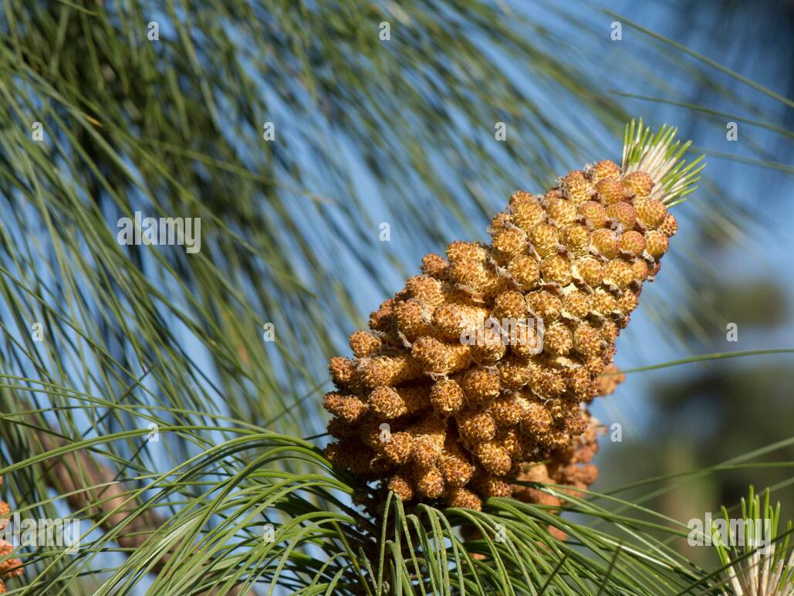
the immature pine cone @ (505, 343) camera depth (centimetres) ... 38.6
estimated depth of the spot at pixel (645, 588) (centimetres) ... 37.6
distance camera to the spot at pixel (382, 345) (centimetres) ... 40.2
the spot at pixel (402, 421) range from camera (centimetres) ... 40.1
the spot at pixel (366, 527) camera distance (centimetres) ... 40.2
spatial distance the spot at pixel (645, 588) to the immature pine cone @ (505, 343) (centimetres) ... 6.8
